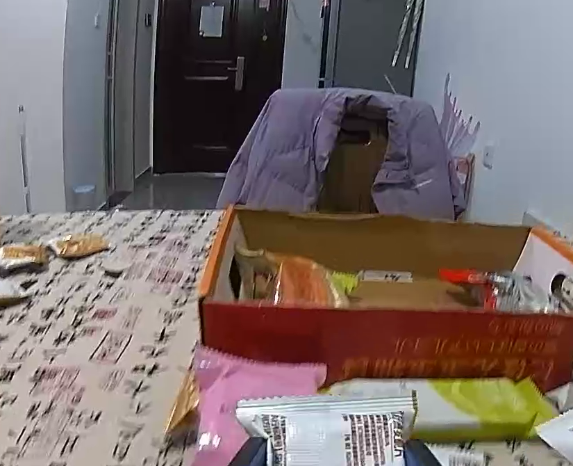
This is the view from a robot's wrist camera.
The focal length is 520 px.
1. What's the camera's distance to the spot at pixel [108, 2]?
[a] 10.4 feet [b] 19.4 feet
a
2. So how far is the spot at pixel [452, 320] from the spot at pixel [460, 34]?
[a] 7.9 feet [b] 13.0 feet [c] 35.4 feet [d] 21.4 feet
a
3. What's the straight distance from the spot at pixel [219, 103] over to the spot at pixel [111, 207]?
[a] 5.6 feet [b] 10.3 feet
a
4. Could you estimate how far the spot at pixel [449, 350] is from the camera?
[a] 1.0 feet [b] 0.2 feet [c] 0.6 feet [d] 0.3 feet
a
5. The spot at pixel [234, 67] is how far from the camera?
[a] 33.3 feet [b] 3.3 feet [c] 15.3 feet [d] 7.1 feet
c
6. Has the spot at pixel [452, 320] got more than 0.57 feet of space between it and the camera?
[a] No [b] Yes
b
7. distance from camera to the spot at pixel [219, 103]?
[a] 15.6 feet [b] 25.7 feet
a
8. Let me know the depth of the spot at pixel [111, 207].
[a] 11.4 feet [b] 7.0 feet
a
